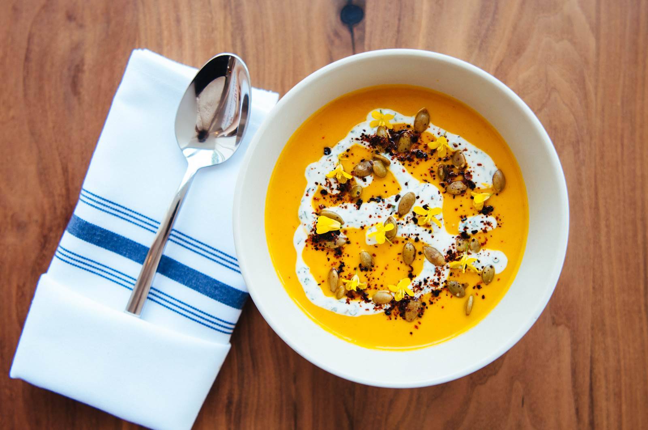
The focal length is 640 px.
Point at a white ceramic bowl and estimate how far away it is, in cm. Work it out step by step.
Location: (532, 261)
Edges: (384, 386), (431, 54)
Span in the image = sqrt((431 - 384)**2 + (386 - 54)**2) = 335 px
Physical span ~ 18.4 cm
Depth = focal length * physical span / span in the image = 640 * 18.4 / 335 = 35.2 cm
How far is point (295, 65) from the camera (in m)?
0.391
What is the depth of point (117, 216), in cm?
38.3
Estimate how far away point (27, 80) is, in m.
0.405
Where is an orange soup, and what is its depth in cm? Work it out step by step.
Location: (397, 217)
Edges: (387, 85), (405, 348)
Span in the image = sqrt((405 - 387)**2 + (348 - 85)**2) = 264 px
Physical span ~ 15.1 cm
Depth = focal length * physical span / span in the image = 640 * 15.1 / 264 = 36.6 cm
